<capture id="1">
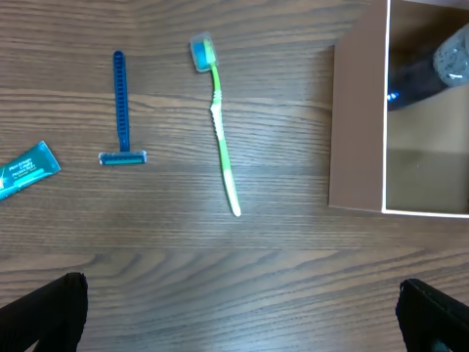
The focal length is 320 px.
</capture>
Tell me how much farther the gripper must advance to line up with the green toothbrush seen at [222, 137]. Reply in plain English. Roughly 9.5 inches.
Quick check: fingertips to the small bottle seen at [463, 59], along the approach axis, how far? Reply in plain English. It's 7.8 inches.
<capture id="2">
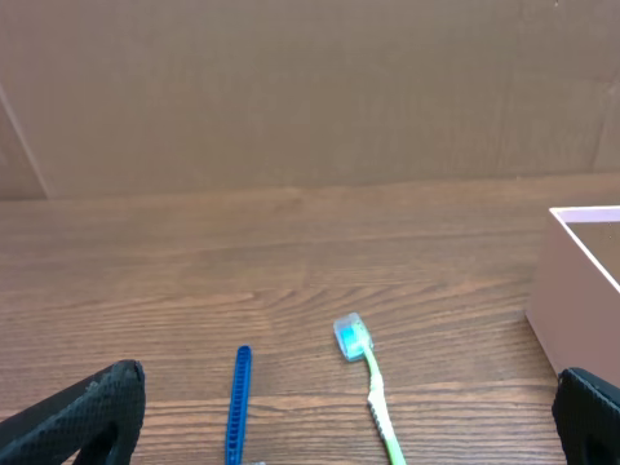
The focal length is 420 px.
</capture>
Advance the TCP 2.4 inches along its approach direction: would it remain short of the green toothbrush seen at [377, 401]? Yes.
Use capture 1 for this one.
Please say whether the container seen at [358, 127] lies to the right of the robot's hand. Yes.
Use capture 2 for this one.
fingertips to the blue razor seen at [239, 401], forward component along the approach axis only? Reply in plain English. Approximately 5.2 inches.
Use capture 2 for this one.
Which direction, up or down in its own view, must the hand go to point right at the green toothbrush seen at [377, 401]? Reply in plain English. Down, as the camera sees it.
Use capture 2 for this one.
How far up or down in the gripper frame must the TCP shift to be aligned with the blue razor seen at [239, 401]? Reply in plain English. Jog 6.1 inches down.
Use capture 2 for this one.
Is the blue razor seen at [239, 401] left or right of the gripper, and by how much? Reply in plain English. My estimate is 3.0 inches to the left.
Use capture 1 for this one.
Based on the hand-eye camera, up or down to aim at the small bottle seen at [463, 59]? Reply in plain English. Move the hand up.
